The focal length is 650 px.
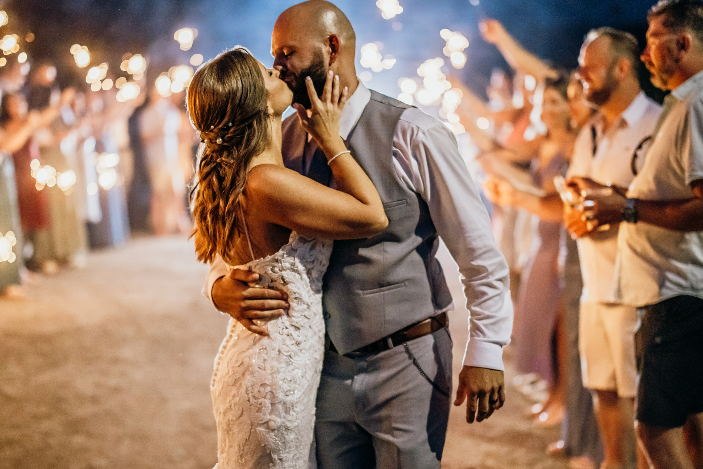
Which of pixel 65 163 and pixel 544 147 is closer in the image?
pixel 544 147

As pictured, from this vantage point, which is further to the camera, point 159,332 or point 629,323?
point 159,332

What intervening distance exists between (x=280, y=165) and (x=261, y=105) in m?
0.18

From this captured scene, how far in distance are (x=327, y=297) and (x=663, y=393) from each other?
1.32 metres

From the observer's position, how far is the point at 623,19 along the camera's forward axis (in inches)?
618

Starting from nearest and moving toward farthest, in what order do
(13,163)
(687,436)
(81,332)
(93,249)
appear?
(687,436), (81,332), (13,163), (93,249)

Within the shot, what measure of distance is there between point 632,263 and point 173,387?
134 inches

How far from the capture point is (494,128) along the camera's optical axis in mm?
7469

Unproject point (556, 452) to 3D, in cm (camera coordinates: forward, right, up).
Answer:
(367, 115, -123)

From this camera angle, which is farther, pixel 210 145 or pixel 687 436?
pixel 687 436

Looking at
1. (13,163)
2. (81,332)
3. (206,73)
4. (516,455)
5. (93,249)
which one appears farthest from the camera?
(93,249)

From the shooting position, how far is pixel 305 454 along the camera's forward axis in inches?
74.6

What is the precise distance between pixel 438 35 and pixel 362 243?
257 inches

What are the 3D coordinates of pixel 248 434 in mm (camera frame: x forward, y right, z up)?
(1837, -293, -571)

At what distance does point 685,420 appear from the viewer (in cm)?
238

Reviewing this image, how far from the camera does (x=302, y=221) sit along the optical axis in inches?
67.5

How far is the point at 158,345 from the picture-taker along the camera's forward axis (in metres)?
5.73

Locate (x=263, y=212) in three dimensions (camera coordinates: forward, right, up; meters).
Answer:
(1.77, -0.24, 0.06)

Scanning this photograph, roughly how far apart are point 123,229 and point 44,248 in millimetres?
2513

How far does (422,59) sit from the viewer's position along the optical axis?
949 centimetres

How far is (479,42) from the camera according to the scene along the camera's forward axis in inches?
666

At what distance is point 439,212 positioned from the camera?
6.20 ft

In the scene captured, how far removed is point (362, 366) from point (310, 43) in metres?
0.95
